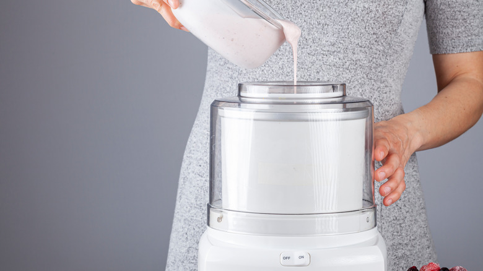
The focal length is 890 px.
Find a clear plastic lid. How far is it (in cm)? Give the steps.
Pixel: (292, 157)
Edge pixels: (210, 154), (371, 158)
Size in the image = √((371 - 210)² + (158 - 154)²) = 161 px
Real size ≈ 19.8 cm
Depth = focal length · real size / size in the image = 890 · 19.8 / 161 = 109.5 cm
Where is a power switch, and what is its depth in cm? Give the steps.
Pixel: (295, 258)
Edge pixels: (280, 258), (309, 258)
Size in the image = 309 - 280 = 29 px
Real size ≈ 3.5 cm
Depth = focal length · real size / size in the image = 890 · 3.5 / 29 = 107.4 cm
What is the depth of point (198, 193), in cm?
151.7
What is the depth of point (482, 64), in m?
1.581
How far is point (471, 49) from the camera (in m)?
1.542
